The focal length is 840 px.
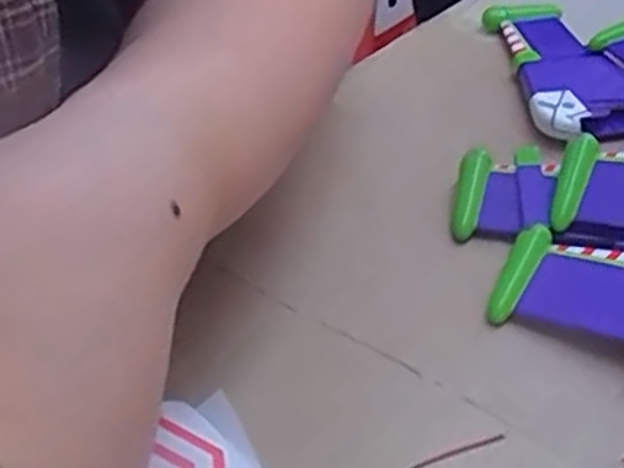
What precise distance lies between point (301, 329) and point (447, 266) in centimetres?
6.1

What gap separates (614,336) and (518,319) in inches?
1.28

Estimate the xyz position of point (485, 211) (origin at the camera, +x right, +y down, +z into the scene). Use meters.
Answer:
(0.067, -0.009, 0.321)

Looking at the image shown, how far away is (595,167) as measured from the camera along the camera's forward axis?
31.3 cm

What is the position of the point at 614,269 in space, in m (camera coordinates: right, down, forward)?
(0.104, 0.012, 0.278)

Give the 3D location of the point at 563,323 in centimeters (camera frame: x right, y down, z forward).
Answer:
(8.5, 3.0, 27.3)

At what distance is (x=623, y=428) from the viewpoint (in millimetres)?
247

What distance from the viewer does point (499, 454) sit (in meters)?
0.24

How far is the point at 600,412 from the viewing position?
25.3 cm

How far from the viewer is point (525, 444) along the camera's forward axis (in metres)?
0.24

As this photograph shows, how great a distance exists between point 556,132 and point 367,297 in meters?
0.12

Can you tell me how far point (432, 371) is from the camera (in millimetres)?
268

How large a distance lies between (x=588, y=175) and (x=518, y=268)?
0.05 meters

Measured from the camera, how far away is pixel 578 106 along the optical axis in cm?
35.3

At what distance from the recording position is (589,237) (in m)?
0.30

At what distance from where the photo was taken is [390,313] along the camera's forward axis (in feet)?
0.96

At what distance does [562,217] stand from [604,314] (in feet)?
0.16
